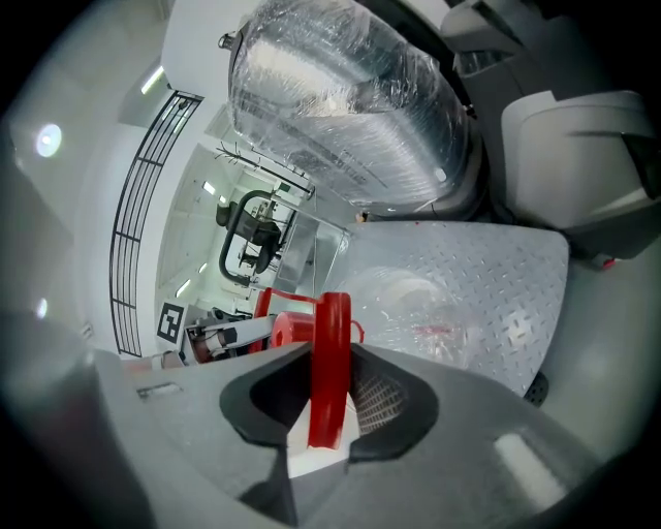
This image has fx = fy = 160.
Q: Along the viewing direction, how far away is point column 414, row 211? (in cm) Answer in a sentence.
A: I'd say 61 centimeters.
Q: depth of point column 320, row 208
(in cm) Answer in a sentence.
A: It's roughly 202 centimeters from the lens.
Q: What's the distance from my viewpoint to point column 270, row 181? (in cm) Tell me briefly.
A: Around 575 centimeters.
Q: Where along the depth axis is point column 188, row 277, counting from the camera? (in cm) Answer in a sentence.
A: The depth is 422 centimeters.
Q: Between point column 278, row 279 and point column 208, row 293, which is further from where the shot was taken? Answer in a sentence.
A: Point column 208, row 293 sits farther back.
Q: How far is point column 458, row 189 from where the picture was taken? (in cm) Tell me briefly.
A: Somewhere near 45 centimeters.
